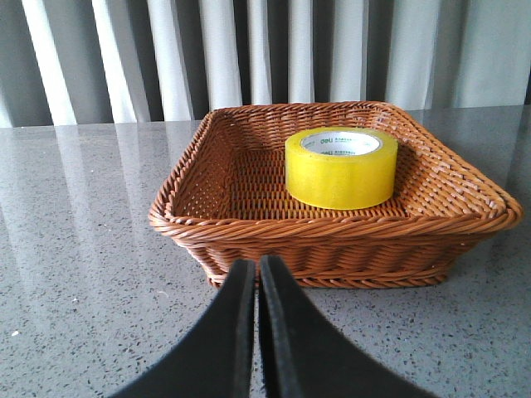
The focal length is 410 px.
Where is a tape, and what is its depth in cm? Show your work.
Pixel: (340, 167)
Edge pixels: (285, 168), (395, 168)
Size in the image = 395 - 285 = 110 px
Actual size ≈ 10.5 cm
Distance = focal length × actual size / size in the image = 410 × 10.5 / 110 = 39.1 cm
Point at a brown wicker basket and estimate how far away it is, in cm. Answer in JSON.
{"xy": [224, 205], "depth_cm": 40.0}
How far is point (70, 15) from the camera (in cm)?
71.2
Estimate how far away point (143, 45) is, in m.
0.751
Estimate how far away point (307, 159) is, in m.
0.375
